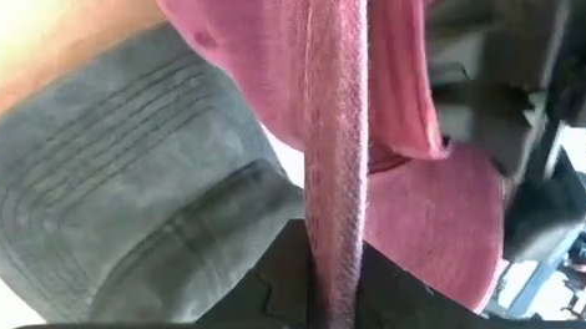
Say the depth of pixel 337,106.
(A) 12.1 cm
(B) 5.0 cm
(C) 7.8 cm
C
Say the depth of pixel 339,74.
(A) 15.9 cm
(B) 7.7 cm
B
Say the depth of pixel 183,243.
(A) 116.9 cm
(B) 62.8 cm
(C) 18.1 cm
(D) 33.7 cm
C
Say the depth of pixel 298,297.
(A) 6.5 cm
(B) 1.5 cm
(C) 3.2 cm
A
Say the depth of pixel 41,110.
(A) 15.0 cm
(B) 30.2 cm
A
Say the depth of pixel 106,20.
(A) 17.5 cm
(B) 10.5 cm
A
